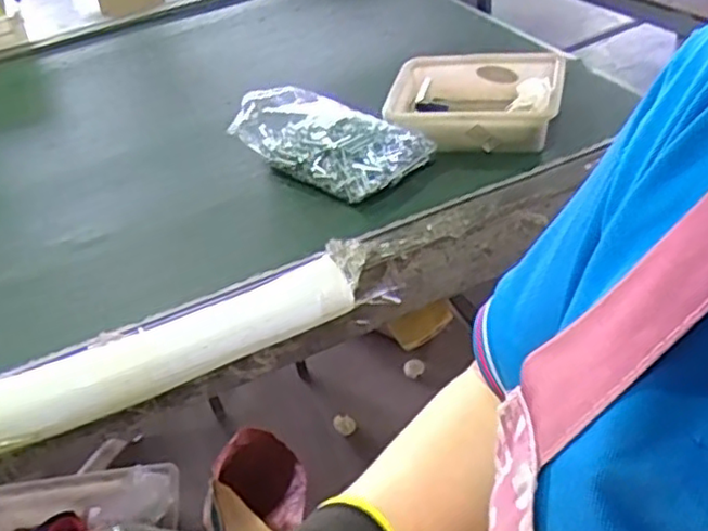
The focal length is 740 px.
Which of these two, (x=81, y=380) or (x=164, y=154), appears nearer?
(x=81, y=380)

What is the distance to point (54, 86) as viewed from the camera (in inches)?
59.13

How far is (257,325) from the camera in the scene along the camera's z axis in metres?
0.81

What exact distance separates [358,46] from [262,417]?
0.89 metres

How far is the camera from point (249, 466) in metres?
1.43

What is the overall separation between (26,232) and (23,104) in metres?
0.46

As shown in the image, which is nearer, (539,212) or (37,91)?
(539,212)

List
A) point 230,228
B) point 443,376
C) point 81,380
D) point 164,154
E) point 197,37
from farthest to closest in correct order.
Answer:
point 443,376 → point 197,37 → point 164,154 → point 230,228 → point 81,380

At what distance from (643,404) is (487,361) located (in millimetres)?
173

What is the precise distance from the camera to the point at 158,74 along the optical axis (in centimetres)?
145.1

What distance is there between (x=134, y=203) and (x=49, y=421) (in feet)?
1.40

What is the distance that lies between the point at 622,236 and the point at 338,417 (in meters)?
1.62

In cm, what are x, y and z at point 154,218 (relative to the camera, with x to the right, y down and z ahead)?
(-28.7, -6.8, 104.9)

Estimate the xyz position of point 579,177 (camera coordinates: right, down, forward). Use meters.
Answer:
(0.281, -0.110, 0.933)

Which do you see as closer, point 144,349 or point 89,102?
point 144,349

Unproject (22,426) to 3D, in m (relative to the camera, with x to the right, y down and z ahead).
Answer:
(-0.343, 0.167, 0.749)

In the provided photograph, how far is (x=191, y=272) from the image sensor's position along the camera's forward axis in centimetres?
91.0

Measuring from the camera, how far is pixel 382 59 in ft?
4.51

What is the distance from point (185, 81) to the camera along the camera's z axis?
1.41 meters

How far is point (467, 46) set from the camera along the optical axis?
1.40 meters

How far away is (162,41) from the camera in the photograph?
5.228 feet

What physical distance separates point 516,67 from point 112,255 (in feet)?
2.10

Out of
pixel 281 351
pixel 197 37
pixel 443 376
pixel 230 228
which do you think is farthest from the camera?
pixel 443 376
